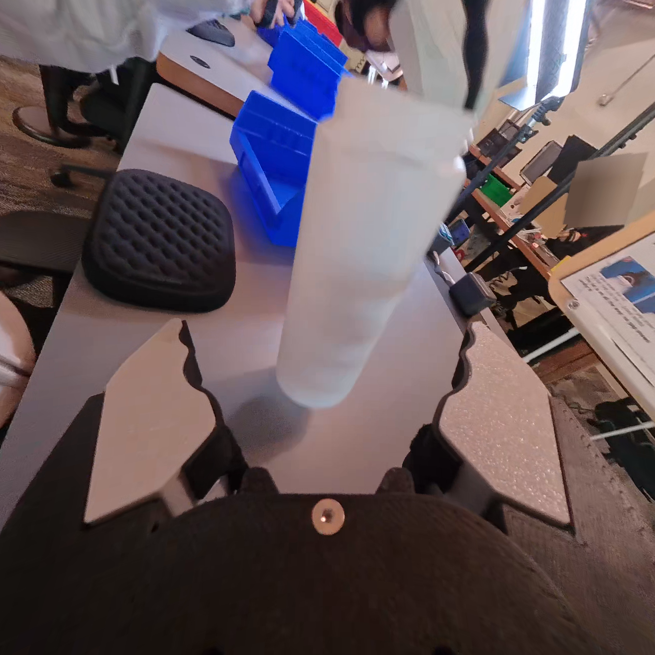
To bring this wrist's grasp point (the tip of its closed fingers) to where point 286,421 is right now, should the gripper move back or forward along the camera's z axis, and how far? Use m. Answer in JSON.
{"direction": "forward", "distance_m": 0.103}

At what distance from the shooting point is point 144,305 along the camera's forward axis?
23.9 cm

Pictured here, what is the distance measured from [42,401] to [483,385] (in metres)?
0.244

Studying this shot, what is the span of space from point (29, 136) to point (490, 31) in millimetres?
1782

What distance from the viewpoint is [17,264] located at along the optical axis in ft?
0.947

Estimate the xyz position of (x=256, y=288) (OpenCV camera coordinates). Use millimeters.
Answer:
(-83, -45, 321)

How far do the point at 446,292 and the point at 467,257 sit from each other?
2.490 meters

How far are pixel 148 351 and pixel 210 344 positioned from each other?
16.3 centimetres

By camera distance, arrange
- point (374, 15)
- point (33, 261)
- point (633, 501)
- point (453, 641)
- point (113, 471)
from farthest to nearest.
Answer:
point (633, 501), point (33, 261), point (374, 15), point (113, 471), point (453, 641)

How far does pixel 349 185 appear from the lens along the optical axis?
0.117 m

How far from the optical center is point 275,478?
0.711ft

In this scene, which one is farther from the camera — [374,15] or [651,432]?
[651,432]

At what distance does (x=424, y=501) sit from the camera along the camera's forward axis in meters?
0.053

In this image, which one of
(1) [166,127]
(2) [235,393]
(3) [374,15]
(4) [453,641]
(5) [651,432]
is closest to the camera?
(4) [453,641]

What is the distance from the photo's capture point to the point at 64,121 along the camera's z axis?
2.515 feet

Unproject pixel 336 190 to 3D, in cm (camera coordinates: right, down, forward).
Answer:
(0.4, -6.0, 12.1)

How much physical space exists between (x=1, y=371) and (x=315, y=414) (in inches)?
8.63

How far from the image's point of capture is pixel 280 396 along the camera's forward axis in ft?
0.847

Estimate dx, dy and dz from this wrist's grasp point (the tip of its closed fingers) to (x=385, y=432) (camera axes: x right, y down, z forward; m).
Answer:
(0.065, 0.122, 0.154)

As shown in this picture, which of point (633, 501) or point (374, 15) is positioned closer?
point (374, 15)

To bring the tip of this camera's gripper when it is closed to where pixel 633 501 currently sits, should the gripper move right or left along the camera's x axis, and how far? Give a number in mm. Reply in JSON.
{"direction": "right", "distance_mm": 2286}

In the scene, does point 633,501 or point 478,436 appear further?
point 633,501

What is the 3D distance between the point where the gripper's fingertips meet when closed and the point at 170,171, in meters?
0.352

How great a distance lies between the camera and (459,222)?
0.690 m

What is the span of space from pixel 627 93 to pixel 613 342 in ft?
18.737

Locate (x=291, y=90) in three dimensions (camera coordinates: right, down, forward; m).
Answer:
(-0.090, -0.594, 0.690)

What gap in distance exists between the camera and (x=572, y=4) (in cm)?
54.5
